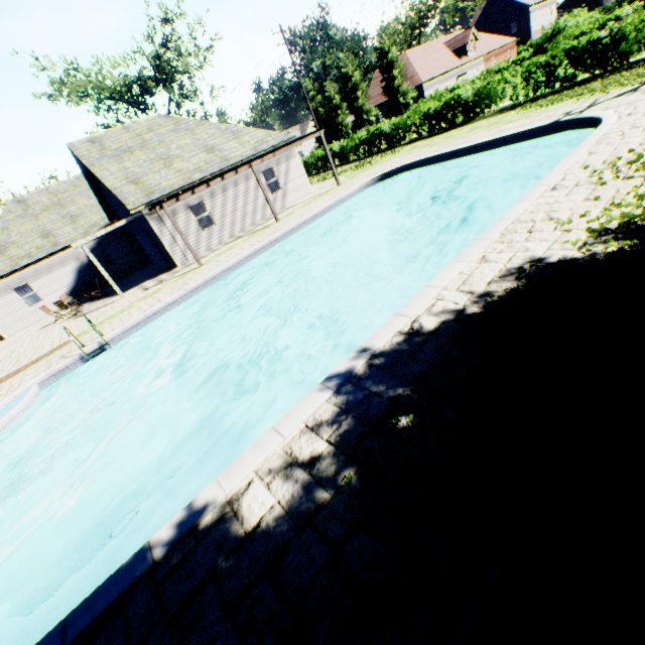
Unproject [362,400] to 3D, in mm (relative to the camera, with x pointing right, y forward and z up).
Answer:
(475, 3852, -933)

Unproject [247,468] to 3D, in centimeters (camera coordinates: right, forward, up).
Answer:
(-84, 363, -164)

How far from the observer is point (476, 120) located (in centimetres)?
1959

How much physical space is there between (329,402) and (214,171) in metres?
17.6

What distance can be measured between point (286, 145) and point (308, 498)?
17.8m

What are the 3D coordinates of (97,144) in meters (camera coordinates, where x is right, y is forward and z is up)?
(-12.67, 18.14, 10.01)

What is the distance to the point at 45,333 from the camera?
56.4 ft

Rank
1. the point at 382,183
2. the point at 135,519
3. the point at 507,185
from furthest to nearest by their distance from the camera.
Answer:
the point at 382,183 → the point at 507,185 → the point at 135,519

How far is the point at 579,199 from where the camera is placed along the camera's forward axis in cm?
591

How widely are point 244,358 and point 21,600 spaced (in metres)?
7.02

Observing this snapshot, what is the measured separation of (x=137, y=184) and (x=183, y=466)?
15.3m

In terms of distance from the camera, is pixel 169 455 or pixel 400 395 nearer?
pixel 400 395

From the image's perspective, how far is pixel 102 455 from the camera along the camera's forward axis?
27.7ft

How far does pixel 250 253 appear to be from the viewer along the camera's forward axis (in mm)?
13703

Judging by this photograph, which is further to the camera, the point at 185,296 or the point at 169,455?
the point at 185,296

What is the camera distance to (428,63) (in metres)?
42.9

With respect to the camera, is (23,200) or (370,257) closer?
(370,257)

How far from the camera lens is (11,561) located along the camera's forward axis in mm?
6512

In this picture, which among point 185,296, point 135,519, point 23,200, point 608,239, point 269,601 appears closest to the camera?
point 269,601

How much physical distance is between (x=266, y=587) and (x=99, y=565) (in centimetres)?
551

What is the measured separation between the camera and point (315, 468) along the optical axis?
3316 millimetres

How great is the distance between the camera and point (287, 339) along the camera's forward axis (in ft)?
36.5

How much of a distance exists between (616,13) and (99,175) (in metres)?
38.1
